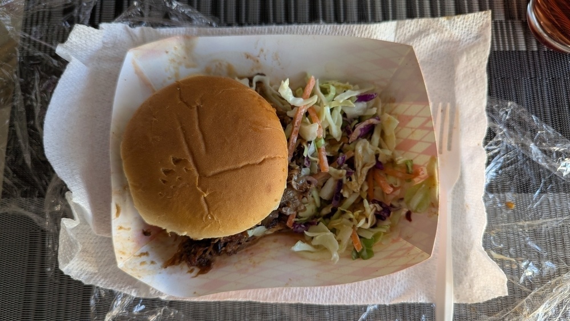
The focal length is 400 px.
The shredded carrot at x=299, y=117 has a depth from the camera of 27.9 centimeters.
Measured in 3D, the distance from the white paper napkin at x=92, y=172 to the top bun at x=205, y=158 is 10.0 centimeters.
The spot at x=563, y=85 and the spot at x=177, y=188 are 31.4 centimeters apart.
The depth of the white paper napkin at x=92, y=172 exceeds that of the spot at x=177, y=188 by 4.7 centimeters.
